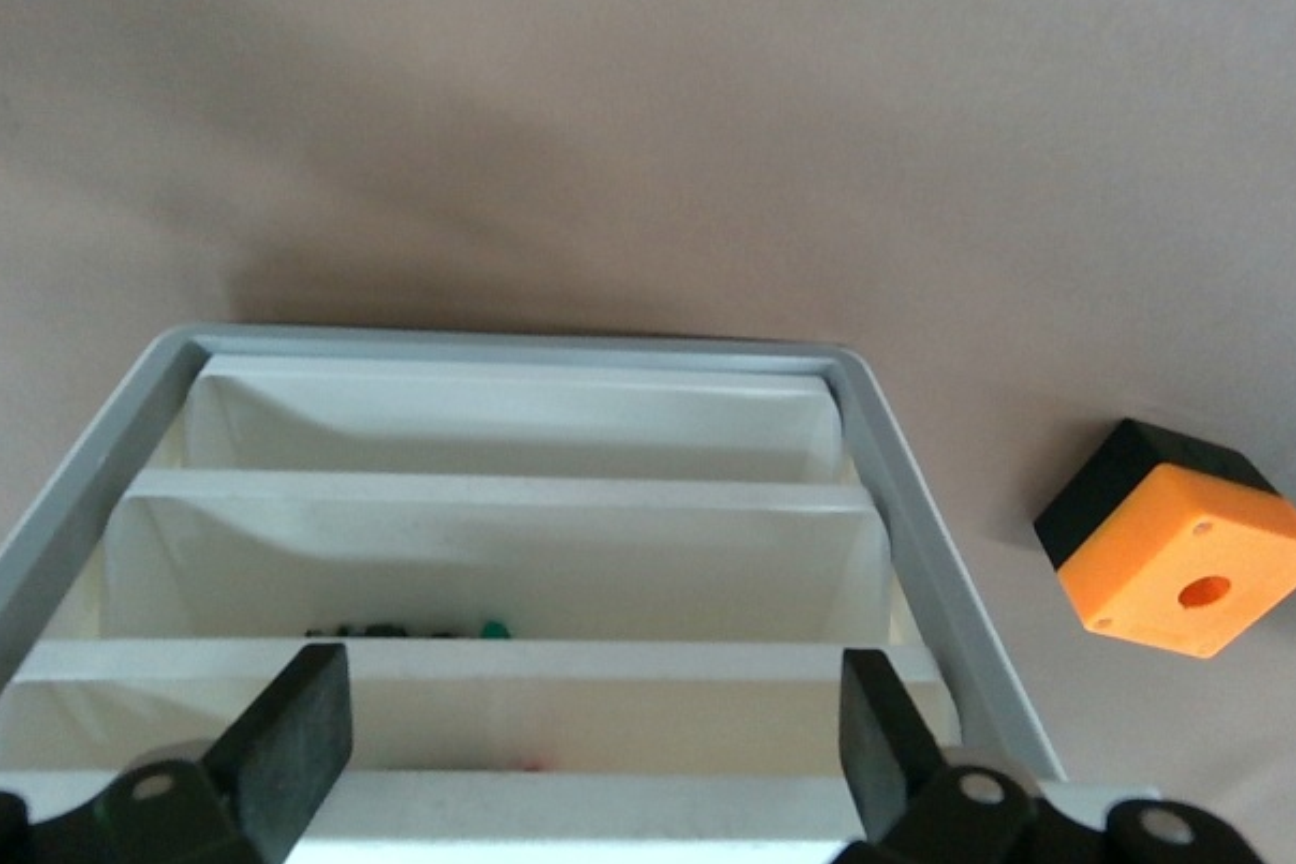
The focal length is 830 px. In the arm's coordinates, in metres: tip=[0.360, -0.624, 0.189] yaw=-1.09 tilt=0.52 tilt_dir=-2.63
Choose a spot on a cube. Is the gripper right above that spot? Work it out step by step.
Cube: at (1181, 539)
Going straight down, the gripper lands at: (609, 251)
Error right in the picture ≈ 0.233 m
Error up in the picture ≈ -0.108 m
Picture right, in the arm's axes = (cos(yaw), sin(yaw)) = (cos(-1.09), sin(-1.09)) = (0.462, -0.887)
Picture up, in the arm's axes = (-sin(yaw), cos(yaw)) = (0.887, 0.462)
Move = error right * picture right + error up * picture up = 0.233 * (0.462, -0.887) + (-0.108) * (0.887, 0.462) = (0.012, -0.257) m
Target = tip + move = (0.360, -0.624) + (0.012, -0.257) = (0.372, -0.881) m
Length of the move = sqrt(0.012^2 + (-0.257)^2) = 0.257 m
Lined up (within 0.02 m)? 0.257 >= 0.02, so no
